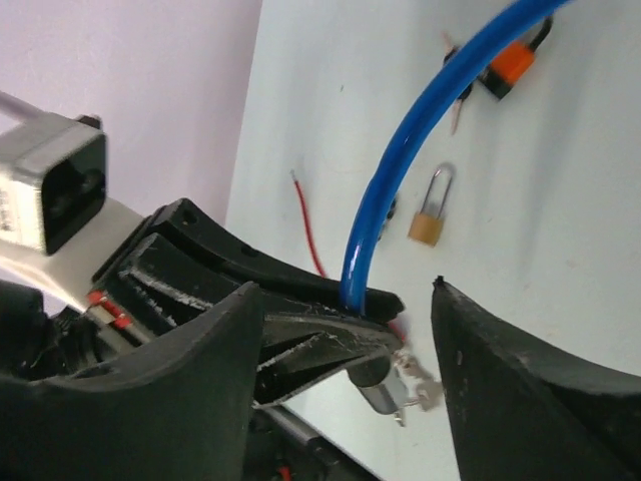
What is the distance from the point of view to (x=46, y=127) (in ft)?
0.54

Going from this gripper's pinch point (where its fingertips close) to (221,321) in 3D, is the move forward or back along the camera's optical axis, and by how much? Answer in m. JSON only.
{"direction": "back", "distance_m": 0.043}

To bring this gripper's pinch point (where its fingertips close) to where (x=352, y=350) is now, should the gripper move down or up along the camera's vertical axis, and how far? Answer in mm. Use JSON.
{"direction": "down", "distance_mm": 34}

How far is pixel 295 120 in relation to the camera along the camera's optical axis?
60.0 cm

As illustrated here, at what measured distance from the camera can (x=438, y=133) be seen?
16.11 inches

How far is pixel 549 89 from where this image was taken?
328 millimetres

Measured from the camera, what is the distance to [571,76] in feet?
1.03

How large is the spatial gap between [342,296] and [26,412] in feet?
0.51

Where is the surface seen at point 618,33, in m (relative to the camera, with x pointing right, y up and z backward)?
(0.214, 0.148, -0.293)

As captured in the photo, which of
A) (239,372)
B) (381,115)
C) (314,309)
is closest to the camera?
(239,372)

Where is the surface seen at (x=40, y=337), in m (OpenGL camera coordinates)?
(-0.131, -0.046, -0.210)

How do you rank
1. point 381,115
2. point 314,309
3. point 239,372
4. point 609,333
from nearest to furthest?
point 239,372 → point 314,309 → point 609,333 → point 381,115

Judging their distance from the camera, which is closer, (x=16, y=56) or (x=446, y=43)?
(x=446, y=43)

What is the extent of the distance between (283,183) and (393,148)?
44.4cm

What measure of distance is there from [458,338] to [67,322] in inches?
7.79

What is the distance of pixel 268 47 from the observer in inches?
26.90

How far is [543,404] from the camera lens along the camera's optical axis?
0.06 meters

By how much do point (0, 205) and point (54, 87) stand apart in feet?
1.85

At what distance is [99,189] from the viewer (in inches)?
7.41

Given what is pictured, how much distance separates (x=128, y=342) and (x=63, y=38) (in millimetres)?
603

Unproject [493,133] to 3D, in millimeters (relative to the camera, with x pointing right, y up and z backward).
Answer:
(150, 92, -363)

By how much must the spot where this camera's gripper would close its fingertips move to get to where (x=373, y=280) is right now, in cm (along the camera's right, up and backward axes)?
(4.7, -2.4, -30.6)

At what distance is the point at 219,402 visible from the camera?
0.321 ft

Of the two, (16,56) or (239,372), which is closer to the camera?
(239,372)

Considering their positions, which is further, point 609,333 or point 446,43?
point 446,43

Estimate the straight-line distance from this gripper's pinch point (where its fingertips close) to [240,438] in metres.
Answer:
0.06

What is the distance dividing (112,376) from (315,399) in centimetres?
46.6
